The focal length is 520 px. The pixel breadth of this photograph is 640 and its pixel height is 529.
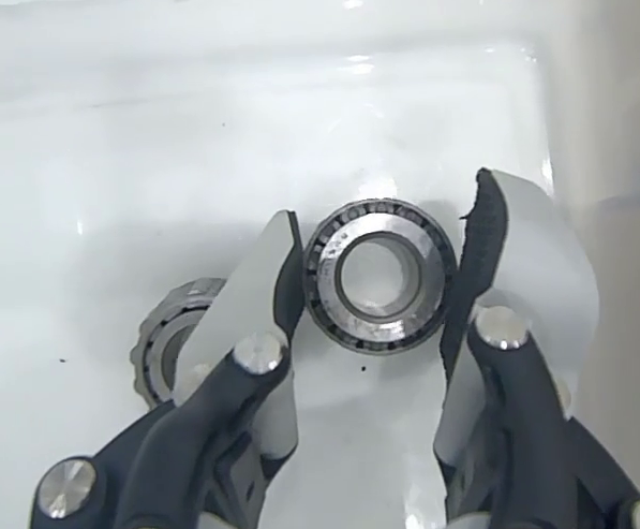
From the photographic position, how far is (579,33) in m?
0.122

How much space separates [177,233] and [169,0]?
0.208ft

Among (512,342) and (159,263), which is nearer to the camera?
(512,342)

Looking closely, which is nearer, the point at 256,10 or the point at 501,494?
the point at 501,494

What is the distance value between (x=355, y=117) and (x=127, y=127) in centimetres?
6.1

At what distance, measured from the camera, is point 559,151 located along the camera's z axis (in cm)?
13.3

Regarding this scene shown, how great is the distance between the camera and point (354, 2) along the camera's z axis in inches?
5.24

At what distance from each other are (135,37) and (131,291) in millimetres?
69

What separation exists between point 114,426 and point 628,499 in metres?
0.123

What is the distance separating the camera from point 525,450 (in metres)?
0.069

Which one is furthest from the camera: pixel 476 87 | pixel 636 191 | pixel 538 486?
pixel 476 87

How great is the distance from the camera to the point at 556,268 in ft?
0.302

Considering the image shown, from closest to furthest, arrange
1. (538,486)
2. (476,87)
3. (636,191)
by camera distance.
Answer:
(538,486), (636,191), (476,87)

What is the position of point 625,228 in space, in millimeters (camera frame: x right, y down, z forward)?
(73, -8, 117)

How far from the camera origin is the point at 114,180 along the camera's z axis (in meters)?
0.139

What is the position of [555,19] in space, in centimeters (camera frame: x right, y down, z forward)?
(6.1, -6.4, 12.4)

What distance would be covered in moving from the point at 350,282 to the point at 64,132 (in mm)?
87

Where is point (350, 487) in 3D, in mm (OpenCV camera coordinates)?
(7, 60, 142)

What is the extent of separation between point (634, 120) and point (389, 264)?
66 millimetres

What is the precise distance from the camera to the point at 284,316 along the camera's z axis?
0.106m

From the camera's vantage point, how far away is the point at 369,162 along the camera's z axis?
136mm

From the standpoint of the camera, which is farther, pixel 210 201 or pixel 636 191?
pixel 210 201

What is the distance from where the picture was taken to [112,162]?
139 mm
